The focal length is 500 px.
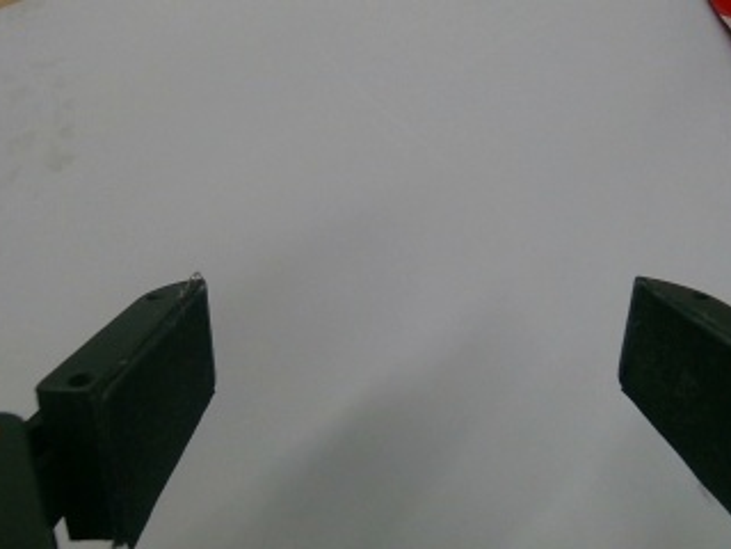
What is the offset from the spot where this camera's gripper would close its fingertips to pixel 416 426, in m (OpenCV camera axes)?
(0.006, 0.036, 0.029)

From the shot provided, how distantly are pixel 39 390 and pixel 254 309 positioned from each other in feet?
0.35

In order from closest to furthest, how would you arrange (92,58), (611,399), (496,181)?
(611,399) < (496,181) < (92,58)

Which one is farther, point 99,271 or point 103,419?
point 99,271

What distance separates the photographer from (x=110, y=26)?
29.6 cm

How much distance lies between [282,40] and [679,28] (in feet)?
0.68

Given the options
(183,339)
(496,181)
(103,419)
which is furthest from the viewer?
(496,181)

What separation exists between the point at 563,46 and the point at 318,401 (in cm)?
21.6

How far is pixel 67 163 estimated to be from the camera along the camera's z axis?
223 mm

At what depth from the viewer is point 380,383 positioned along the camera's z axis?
0.15m

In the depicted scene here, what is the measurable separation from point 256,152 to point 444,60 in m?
0.11

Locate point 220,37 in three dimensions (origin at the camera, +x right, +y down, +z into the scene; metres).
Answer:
(-0.082, -0.134, 0.279)

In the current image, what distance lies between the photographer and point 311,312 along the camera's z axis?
0.17 meters

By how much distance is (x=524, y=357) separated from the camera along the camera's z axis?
0.15 metres

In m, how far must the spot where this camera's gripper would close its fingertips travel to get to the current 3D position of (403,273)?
0.06

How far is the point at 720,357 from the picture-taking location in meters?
0.07

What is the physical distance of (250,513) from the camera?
0.434ft

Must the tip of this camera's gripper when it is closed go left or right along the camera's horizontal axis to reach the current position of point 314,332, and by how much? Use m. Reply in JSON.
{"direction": "left", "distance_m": 0.026}

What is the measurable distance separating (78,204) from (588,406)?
20.7 centimetres

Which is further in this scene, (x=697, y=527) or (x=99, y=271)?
(x=99, y=271)

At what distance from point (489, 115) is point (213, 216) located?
0.13 m

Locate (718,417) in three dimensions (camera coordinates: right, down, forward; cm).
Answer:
(5.3, 2.2, 7.4)

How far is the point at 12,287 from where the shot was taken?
0.18 metres

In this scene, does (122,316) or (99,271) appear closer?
(122,316)

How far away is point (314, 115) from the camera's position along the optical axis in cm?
23.2

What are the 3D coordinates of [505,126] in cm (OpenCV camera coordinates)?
(6.2, -6.5, 21.8)

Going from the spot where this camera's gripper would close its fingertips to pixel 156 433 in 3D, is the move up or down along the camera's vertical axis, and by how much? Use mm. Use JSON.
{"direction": "down", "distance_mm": 17}
